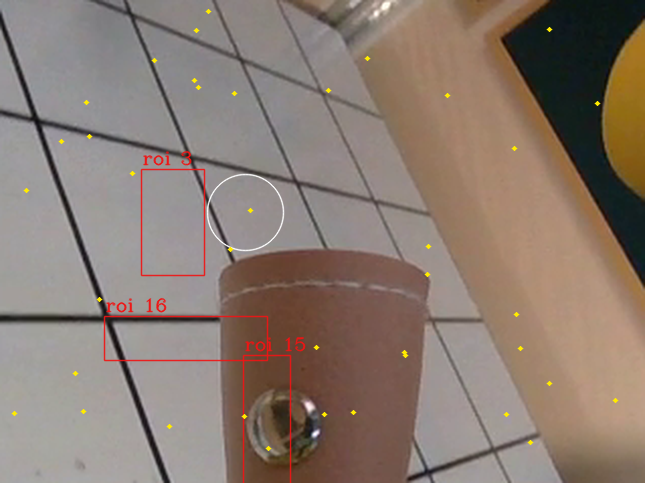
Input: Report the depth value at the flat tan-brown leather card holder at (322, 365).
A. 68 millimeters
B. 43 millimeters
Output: A. 68 millimeters
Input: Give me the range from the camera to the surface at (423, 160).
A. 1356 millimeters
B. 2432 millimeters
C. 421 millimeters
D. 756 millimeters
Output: D. 756 millimeters
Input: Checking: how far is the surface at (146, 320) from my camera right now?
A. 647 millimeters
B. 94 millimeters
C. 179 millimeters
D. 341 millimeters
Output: D. 341 millimeters
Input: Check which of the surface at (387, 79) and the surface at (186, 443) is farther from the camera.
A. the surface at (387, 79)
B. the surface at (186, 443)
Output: A. the surface at (387, 79)
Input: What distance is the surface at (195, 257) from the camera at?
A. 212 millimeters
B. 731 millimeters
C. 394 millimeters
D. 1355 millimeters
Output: C. 394 millimeters
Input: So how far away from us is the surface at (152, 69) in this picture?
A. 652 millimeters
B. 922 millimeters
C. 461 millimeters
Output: C. 461 millimeters
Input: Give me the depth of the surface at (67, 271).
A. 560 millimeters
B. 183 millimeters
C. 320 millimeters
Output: C. 320 millimeters
